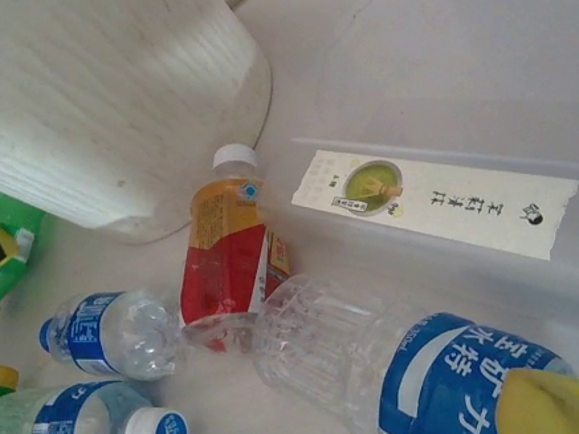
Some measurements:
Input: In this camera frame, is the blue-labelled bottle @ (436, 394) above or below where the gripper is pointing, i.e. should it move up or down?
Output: Down
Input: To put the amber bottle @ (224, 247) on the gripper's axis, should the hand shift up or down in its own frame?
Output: Down
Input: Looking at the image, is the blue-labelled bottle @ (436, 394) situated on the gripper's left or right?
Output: Right
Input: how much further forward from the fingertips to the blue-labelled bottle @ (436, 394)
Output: 2.5in
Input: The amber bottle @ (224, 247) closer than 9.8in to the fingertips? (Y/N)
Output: Y
